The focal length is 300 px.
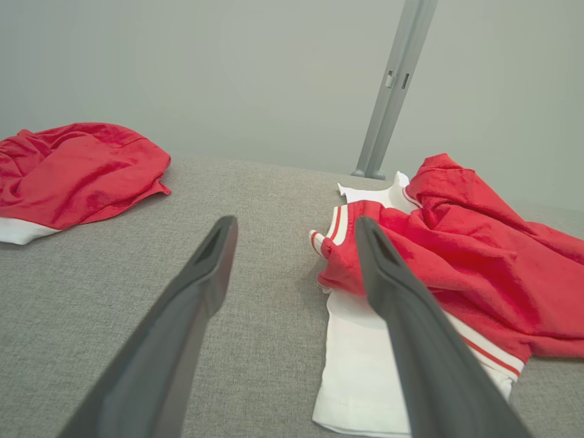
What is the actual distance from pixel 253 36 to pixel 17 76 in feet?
1.668

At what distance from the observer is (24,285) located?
0.206 metres

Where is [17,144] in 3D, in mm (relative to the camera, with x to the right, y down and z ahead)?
(-281, -76, 288)

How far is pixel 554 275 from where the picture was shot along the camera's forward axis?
0.249 meters

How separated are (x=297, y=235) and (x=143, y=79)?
0.556 m

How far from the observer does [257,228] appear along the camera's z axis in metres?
0.300

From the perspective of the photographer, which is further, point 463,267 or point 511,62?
point 511,62

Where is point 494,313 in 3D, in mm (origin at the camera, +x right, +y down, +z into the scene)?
(148, 69, 218)

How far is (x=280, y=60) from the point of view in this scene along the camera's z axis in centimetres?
61.8

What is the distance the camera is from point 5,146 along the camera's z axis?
0.279 metres

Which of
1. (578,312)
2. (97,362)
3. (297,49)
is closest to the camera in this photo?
(97,362)

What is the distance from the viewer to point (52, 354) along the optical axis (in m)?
0.175

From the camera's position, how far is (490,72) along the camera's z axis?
2.102ft

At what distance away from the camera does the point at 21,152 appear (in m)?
0.287

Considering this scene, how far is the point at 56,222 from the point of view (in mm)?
249

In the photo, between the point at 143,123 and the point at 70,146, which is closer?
the point at 70,146

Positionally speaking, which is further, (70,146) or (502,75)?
(502,75)

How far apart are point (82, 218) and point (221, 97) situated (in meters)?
0.477

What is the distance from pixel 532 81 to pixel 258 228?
0.755m

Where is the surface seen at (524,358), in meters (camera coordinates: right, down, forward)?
(0.165, 0.099, 0.210)

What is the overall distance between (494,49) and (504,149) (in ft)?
0.844

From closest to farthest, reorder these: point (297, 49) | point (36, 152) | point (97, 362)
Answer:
1. point (97, 362)
2. point (36, 152)
3. point (297, 49)

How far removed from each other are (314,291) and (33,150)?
31.7cm
